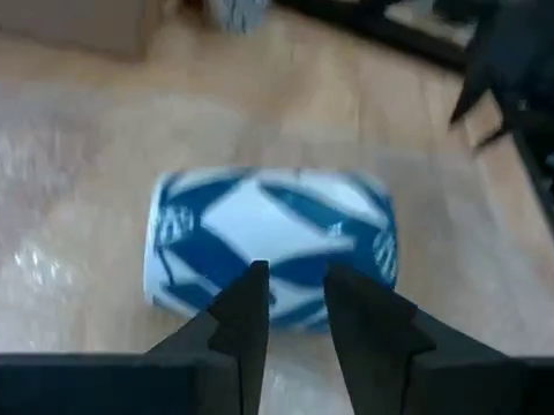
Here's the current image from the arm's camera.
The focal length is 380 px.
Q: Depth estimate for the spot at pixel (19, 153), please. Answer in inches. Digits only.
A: 9.1
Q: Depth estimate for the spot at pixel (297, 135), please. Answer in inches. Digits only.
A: 12.9
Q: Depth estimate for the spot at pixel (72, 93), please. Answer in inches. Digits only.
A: 11.0
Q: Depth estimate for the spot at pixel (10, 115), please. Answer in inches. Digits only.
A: 9.8
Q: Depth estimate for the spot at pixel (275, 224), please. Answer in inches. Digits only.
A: 5.9
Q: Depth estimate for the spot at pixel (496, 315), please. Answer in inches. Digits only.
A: 10.4
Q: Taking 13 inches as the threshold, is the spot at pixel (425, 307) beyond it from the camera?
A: no
